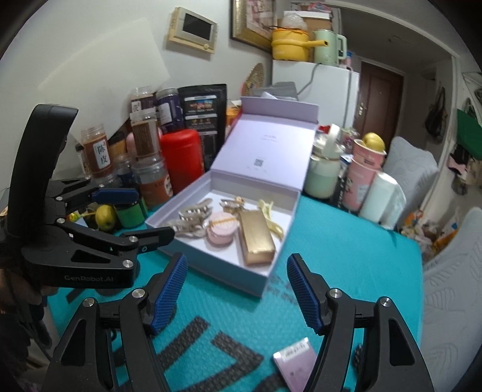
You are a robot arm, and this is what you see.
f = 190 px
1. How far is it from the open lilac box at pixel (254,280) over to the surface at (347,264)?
187 millimeters
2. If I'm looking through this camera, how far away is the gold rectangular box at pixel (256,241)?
287 millimeters
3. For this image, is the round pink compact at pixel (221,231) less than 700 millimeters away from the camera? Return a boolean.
true
